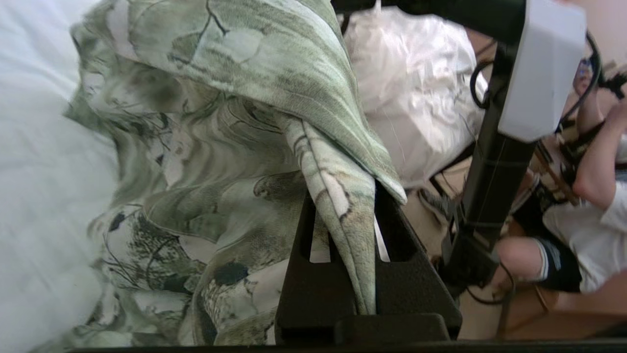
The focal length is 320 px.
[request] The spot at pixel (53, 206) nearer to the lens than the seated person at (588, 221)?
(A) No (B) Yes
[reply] (B) Yes
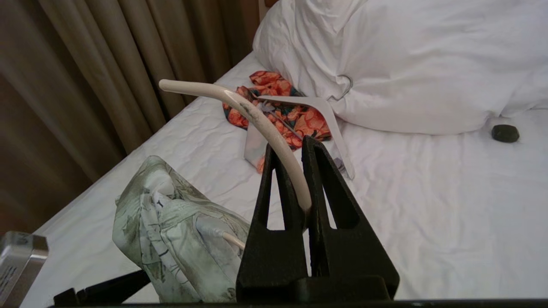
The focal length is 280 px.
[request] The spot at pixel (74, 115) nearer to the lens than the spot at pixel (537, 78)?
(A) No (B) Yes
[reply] (A) No
